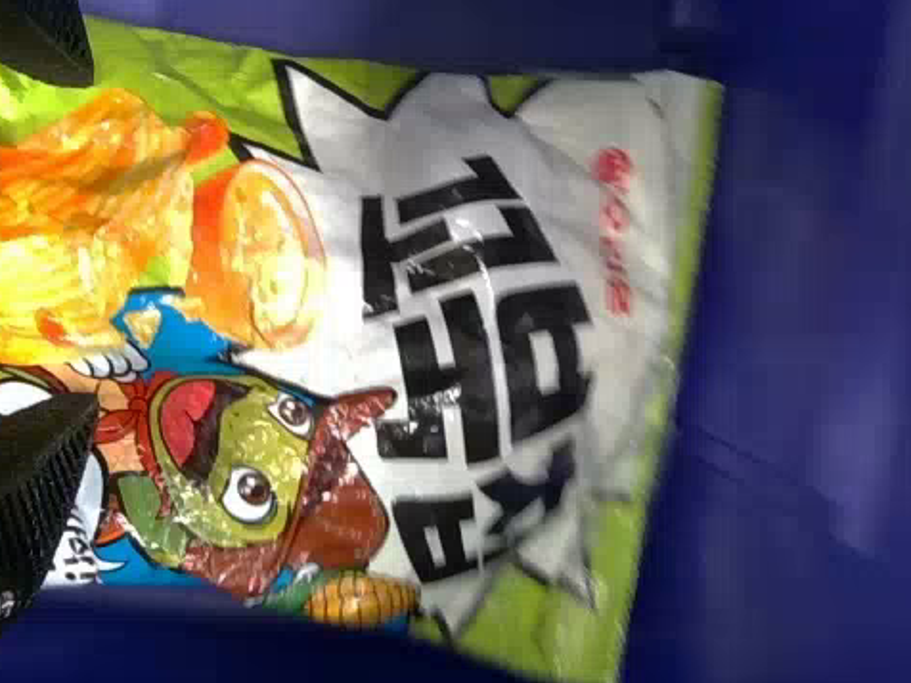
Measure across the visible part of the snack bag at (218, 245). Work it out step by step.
True size ≈ 14.1 cm
Edges: (161, 583), (252, 49)
Size in pixels = √((252 - 161)² + (583 - 49)²) = 542 px
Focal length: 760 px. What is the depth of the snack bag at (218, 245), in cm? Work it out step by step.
Distance from the camera = focal length · true size / size in pixels = 760 · 14.1 / 542 = 19.8 cm
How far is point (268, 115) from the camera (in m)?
0.198
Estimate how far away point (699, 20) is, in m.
0.229
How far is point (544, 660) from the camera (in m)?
0.207
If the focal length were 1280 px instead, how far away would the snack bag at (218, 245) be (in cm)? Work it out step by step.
Distance from the camera = focal length · true size / size in pixels = 1280 · 14.1 / 542 = 33.3 cm
